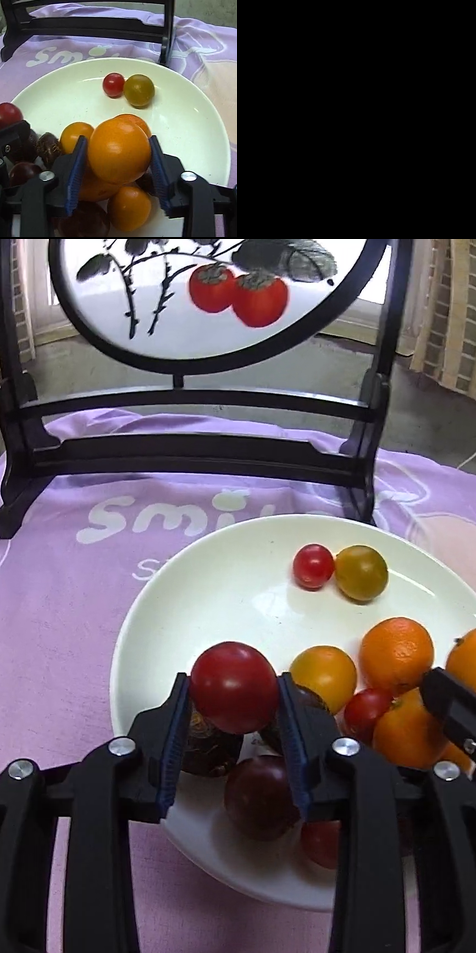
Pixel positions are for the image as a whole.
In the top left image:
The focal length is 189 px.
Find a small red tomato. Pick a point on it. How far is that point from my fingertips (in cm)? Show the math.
Where the fingertips would meet: at (119, 144), depth ≈ 12.9 cm
Small red tomato: at (114, 84), depth ≈ 23.6 cm
Ahead = object depth − fingertip depth = 23.6 − 12.9 = 10.7 cm
Right of the fingertips ≈ -0.7 cm
Down from the fingertips ≈ -4.7 cm
Distance = √(ahead² + right² + down²) = √(10.7² + (-0.7)² + (-4.7)²) = 11.7 cm
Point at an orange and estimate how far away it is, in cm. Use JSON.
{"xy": [119, 149], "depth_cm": 9.5}
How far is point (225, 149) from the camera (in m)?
0.15
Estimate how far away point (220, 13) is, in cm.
75.7
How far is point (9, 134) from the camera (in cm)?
11.9
